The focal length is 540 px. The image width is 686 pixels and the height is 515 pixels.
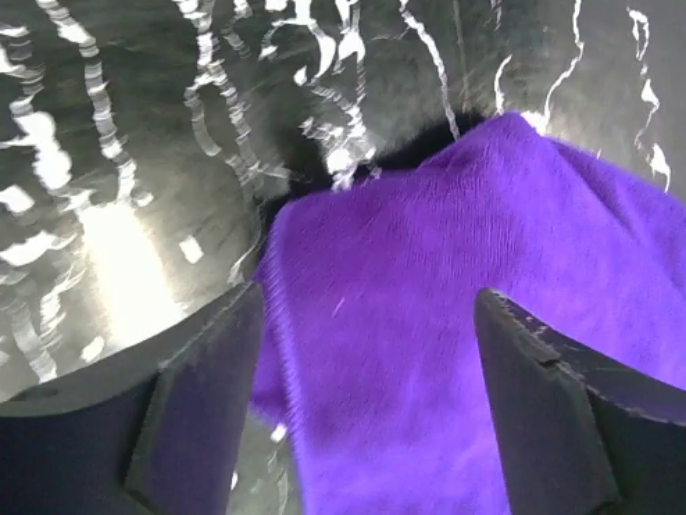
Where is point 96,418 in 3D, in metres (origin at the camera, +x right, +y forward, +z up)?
(-0.029, 0.067, -0.019)

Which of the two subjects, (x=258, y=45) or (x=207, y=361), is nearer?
(x=207, y=361)

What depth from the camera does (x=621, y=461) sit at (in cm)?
6.3

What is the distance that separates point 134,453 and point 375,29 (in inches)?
7.73

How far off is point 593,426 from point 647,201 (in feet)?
0.71

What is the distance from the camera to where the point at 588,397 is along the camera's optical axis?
76mm

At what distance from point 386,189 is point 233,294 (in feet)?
0.32

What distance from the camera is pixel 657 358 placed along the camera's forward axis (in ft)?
0.83

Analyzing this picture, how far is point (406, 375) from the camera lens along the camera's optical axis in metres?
0.23

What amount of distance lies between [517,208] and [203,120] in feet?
0.44

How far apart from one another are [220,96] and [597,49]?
173mm

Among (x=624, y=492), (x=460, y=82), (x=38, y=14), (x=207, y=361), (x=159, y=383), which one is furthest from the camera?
(x=460, y=82)

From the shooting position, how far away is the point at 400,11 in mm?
224

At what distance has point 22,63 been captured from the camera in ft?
0.68

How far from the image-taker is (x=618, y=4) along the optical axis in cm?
23.7

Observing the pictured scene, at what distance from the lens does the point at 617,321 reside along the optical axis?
243 millimetres

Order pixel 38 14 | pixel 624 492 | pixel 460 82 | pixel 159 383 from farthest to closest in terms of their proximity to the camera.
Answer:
pixel 460 82 > pixel 38 14 > pixel 159 383 > pixel 624 492

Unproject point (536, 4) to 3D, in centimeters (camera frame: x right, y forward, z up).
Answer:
(8.7, 23.2, 11.3)

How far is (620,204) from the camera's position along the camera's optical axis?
9.54 inches

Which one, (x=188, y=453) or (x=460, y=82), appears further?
(x=460, y=82)

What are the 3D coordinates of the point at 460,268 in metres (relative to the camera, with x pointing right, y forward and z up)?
(0.048, 0.218, -0.004)

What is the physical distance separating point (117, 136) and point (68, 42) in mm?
39
